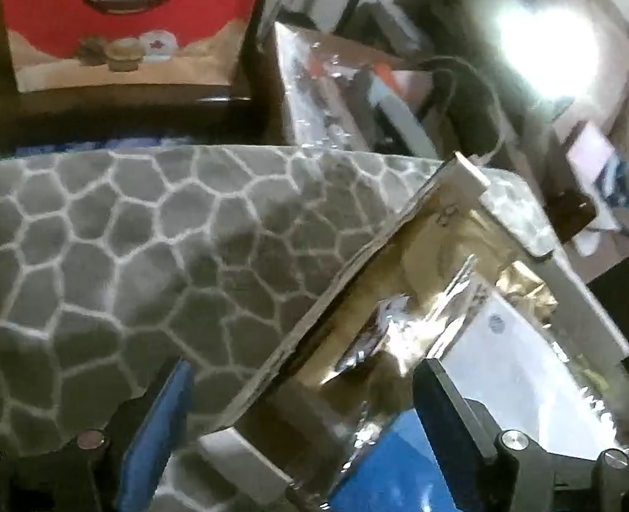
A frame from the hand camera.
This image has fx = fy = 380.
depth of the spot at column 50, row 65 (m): 0.365
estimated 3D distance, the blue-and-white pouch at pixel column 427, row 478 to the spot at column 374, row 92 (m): 0.570
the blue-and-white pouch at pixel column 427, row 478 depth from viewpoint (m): 0.105
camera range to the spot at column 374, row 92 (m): 0.564
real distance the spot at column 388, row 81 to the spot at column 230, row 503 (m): 0.673
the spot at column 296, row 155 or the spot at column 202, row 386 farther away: spot at column 296, row 155
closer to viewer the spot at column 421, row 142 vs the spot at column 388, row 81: spot at column 421, row 142
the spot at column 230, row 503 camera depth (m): 0.127
